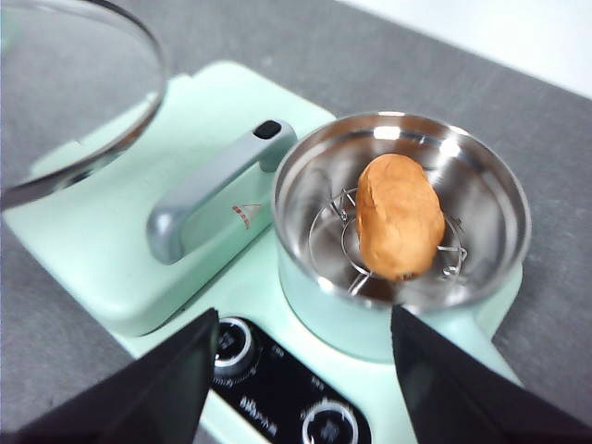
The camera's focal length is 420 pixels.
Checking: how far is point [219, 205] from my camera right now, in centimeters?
Point [219, 205] sits about 31.1 cm away.

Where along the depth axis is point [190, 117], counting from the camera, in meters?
Close to 0.379 m.

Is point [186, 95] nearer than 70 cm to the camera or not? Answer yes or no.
yes

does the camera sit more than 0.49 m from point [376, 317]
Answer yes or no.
no

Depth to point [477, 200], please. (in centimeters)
Maybe 27.5 cm.

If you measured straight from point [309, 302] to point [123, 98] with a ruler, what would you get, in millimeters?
My estimate is 413 mm.

